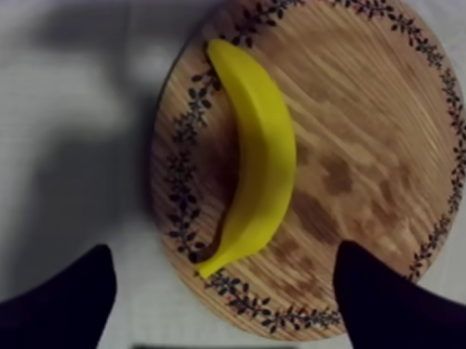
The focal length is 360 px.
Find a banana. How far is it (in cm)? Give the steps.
Location: (259, 203)
Edges: (244, 256), (253, 60)
Apparent size = √((253 - 244)² + (256 - 60)²) = 196 px
Physical size ≈ 12.3 cm
Distance = focal length · physical size / apparent size = 360 · 12.3 / 196 = 22.6 cm
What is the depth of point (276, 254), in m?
0.27
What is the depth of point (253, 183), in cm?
22.6
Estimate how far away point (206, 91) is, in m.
0.23
